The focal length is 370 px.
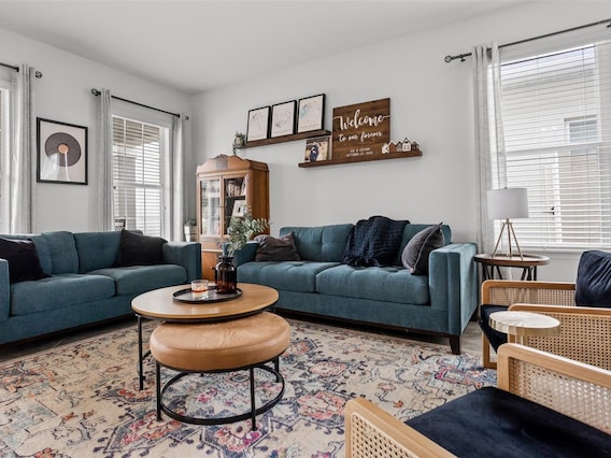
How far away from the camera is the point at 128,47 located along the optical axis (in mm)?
3867

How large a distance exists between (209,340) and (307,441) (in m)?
0.57

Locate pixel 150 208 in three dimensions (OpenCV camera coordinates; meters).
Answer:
(-2.10, -0.28, 4.86)

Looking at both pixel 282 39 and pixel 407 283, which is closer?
pixel 407 283

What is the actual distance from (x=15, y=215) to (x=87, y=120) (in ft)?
4.35

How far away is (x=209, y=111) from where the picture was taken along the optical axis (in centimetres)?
523

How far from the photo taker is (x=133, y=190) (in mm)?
4644

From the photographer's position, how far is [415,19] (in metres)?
3.48

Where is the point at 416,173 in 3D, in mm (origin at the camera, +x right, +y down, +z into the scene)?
(1113, -555, 3705)

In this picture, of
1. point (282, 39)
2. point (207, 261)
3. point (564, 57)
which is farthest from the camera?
point (207, 261)

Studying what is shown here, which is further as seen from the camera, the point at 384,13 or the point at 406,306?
the point at 384,13

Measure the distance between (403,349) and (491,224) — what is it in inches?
59.3

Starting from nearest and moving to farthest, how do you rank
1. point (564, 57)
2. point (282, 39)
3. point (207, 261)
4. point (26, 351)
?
point (26, 351) → point (564, 57) → point (282, 39) → point (207, 261)

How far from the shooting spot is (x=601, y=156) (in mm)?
3016

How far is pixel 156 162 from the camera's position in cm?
497

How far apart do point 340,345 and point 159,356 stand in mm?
1424

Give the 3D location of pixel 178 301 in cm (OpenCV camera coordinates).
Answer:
(-71, 40, 200)

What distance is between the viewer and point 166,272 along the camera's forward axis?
3.43 metres

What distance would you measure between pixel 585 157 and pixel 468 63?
50.8 inches

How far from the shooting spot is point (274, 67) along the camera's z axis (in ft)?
14.7

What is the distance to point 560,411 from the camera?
41.6 inches

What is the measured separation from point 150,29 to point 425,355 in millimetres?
3773

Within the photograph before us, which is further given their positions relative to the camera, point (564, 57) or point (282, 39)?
point (282, 39)
